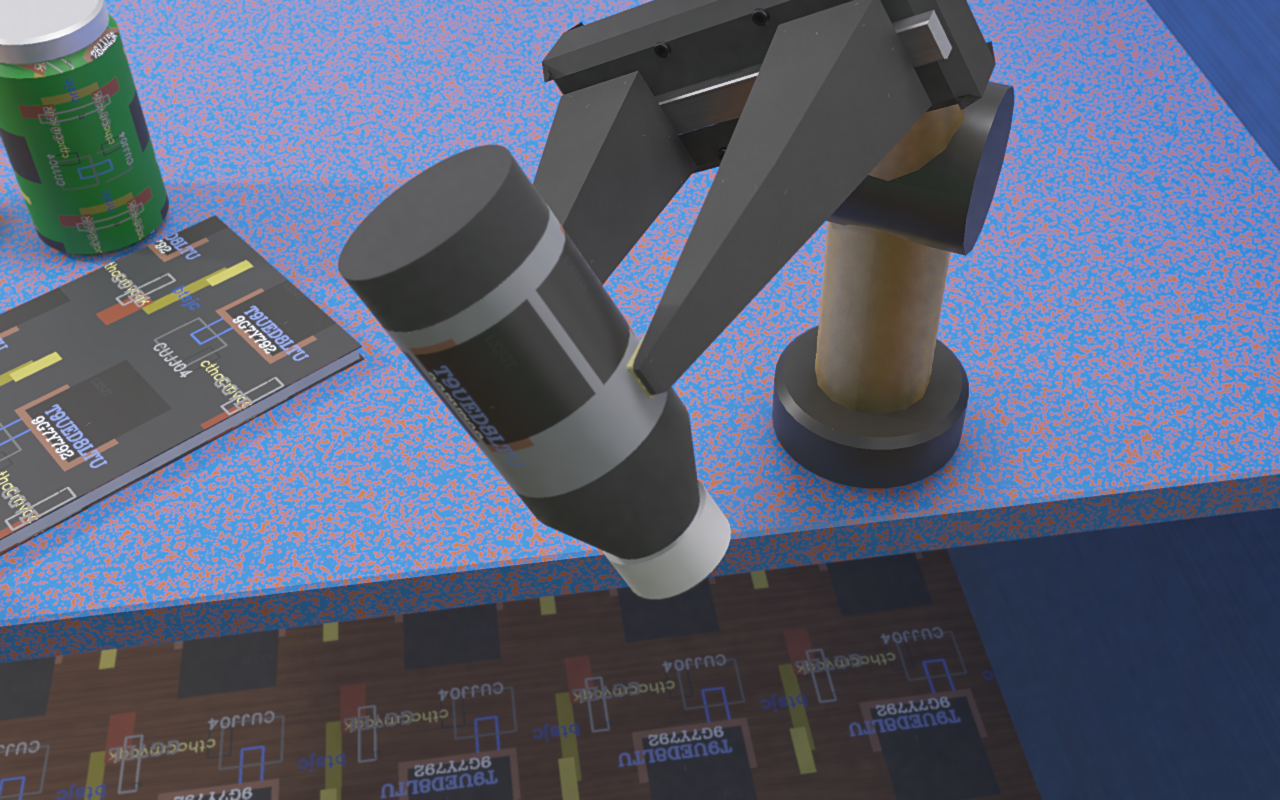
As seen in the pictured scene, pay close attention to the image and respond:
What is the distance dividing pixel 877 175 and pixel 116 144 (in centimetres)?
44.6

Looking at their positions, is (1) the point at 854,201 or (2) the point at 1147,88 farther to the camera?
(2) the point at 1147,88

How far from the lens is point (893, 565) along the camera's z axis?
1685 millimetres

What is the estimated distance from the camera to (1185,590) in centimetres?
109.3

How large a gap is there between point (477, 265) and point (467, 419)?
0.041m

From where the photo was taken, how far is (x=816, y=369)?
2.379 ft

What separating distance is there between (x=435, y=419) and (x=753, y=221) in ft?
1.423

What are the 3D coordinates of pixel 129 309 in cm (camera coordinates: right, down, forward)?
(-28.0, -5.0, 81.1)

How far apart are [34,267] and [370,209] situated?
0.640ft

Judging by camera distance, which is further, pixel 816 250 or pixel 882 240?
pixel 816 250

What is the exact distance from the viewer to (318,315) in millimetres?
805

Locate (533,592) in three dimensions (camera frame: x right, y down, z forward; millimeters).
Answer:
(-51, 92, 707)

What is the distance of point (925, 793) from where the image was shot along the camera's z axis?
1.473 metres

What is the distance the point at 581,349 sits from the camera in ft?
1.054

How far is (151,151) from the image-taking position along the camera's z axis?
855mm

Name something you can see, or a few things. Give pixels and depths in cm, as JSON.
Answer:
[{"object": "bottle", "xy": [537, 365], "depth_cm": 31.7}]

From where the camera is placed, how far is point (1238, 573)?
1.009m

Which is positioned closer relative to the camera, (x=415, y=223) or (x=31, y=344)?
(x=415, y=223)
